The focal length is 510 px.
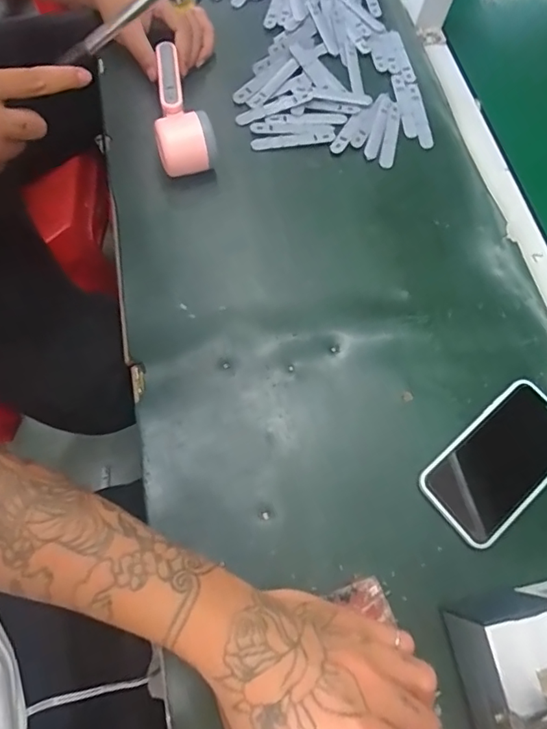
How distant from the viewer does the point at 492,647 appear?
34.8cm

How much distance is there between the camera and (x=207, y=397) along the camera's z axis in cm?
46.5

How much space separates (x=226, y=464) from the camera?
1.482 feet

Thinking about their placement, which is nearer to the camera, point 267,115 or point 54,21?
point 267,115

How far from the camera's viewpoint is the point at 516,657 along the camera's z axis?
1.136 feet

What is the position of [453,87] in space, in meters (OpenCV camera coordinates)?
(0.224, -0.345, 0.598)

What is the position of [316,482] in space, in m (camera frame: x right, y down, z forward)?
(0.037, 0.099, 0.452)

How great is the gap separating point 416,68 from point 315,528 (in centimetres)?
54.6

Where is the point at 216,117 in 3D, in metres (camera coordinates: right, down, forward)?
(-0.065, -0.282, 0.552)

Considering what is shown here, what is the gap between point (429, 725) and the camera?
32.1 centimetres

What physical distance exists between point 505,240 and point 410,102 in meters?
0.21

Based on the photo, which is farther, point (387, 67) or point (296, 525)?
point (387, 67)

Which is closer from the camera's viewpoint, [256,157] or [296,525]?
[296,525]

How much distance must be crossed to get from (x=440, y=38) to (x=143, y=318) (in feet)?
1.75

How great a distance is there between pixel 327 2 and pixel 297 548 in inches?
25.81

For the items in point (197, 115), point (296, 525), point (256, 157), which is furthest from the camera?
point (256, 157)

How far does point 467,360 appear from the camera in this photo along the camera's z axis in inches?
19.31

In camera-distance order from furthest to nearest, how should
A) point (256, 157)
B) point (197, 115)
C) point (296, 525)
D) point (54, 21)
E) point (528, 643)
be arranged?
point (54, 21)
point (256, 157)
point (197, 115)
point (296, 525)
point (528, 643)

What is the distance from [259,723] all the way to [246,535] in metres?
0.13

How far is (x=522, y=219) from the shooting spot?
54.6 centimetres

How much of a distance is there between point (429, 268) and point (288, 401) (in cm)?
20.7

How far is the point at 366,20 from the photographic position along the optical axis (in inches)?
24.32

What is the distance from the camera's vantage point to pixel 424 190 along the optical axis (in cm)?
54.4
